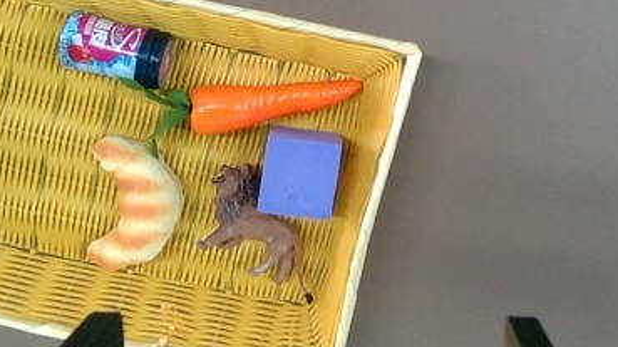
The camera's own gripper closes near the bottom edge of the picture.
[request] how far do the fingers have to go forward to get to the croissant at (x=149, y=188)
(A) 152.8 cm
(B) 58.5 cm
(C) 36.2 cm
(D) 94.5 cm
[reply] (C)
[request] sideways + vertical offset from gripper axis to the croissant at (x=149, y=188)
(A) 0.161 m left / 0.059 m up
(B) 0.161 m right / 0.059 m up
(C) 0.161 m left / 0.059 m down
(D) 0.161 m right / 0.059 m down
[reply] (C)
